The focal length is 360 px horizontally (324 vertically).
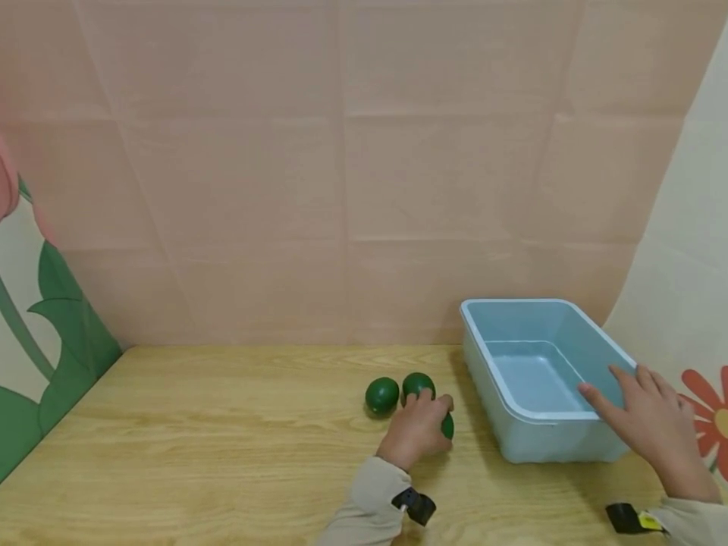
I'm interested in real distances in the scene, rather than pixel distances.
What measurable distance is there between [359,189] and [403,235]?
0.404 ft

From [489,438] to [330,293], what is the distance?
38.5 centimetres

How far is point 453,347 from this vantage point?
2.589ft

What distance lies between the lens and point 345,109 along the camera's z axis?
512 millimetres

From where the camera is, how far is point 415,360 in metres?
0.743

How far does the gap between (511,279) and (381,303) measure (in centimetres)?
26.0

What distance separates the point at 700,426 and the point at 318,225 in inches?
26.99

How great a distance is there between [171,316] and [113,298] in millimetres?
118

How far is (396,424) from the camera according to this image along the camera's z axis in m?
0.458

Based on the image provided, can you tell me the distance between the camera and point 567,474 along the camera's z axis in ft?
1.683

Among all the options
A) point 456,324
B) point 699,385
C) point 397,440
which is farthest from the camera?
point 456,324

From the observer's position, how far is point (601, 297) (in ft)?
2.483

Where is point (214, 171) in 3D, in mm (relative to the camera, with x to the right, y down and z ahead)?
(-234, -177, 563)

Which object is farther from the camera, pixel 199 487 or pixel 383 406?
pixel 383 406

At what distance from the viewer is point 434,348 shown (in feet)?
2.580

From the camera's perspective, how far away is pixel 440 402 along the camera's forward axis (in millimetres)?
494

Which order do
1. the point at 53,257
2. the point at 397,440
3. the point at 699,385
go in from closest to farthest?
the point at 397,440 → the point at 699,385 → the point at 53,257

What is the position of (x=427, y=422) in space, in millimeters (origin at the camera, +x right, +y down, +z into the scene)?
(81, 210, 456)

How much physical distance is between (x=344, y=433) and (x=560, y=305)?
1.498 feet

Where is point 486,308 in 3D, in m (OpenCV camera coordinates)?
(0.230, 0.074, 0.675)

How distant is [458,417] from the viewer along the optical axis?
603 millimetres

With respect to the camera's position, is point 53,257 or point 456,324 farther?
point 456,324
